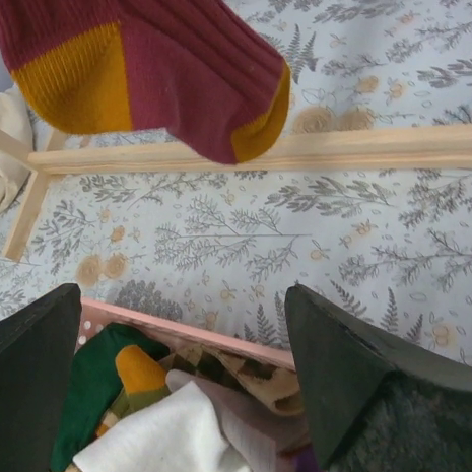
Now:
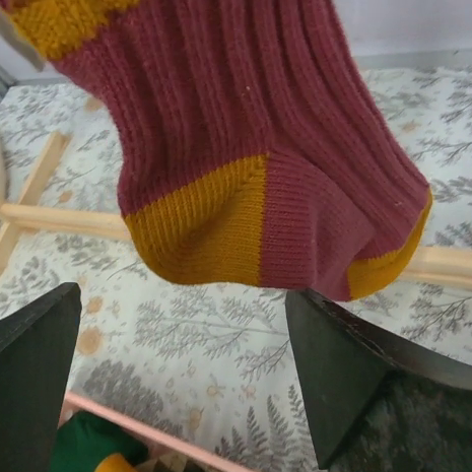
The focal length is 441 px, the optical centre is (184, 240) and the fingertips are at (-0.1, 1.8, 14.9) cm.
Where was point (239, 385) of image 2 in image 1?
[248, 286]
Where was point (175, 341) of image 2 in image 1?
[190, 255]
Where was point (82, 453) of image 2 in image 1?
[109, 354]
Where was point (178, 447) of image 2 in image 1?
[199, 335]
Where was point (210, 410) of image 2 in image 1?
[224, 311]
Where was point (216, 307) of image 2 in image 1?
[226, 219]
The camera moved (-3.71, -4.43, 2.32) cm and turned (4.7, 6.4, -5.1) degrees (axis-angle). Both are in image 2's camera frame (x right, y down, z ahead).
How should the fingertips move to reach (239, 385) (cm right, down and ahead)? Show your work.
Same point in image 1: (248, 286)
Lens distortion: small
Corrected for the turn = (248, 286) rotated by (-4.7, -6.4, 5.1) degrees = (193, 326)
Parallax in y = 326 - 385 = -59 px
Pixels from centre = 326 - 240 = 86 px
Depth = (focal length * move down - pixels from centre * move ahead) / parallax = (441 * (-4.43) - 86 * 2.32) / (-59) = (-1953.63 - 199.52) / (-59) = -2153.15 / (-59) = 36.5 cm
Right of the camera = (x - centre x) * depth / focal length = (239 - 184) * 36.5 / 441 = 4.6 cm
Down from the camera = (y - centre y) * depth / focal length = (385 - 240) * 36.5 / 441 = 12.0 cm
From the fingertips = (right, down, depth) - fingertips = (4.6, 12.0, 36.5) - (-0.1, 1.8, 14.9) = (4.7, 10.2, 21.6) cm
Between the fingers? no
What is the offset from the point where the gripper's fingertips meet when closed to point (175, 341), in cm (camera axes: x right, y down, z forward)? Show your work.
Same point in image 1: (190, 255)
Lens distortion: small
Corrected for the turn = (190, 255) rotated by (-4.7, -6.4, 5.1) degrees = (138, 290)
Parallax in y = 290 - 341 = -51 px
Pixels from centre = 290 - 240 = 50 px
Depth = (focal length * move down - pixels from centre * move ahead) / parallax = (441 * (-4.43) - 50 * 2.32) / (-51) = (-1953.63 - 116) / (-51) = -2069.63 / (-51) = 40.6 cm
Right of the camera = (x - centre x) * depth / focal length = (175 - 184) * 40.6 / 441 = -0.8 cm
Down from the camera = (y - centre y) * depth / focal length = (341 - 240) * 40.6 / 441 = 9.3 cm
From the fingertips = (right, down, depth) - fingertips = (-0.8, 9.3, 40.6) - (-0.1, 1.8, 14.9) = (-0.7, 7.5, 25.7) cm
Between the fingers? no
